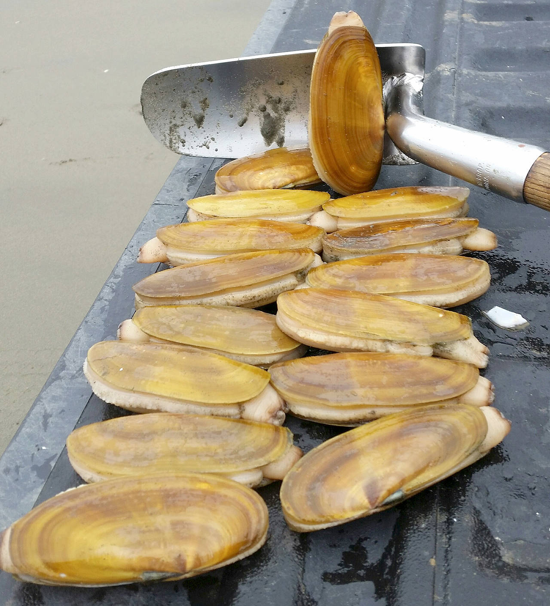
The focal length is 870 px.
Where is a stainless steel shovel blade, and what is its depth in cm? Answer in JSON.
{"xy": [248, 102], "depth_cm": 73.3}
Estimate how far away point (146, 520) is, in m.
0.457
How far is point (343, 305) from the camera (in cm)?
54.2
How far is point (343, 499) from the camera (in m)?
0.465
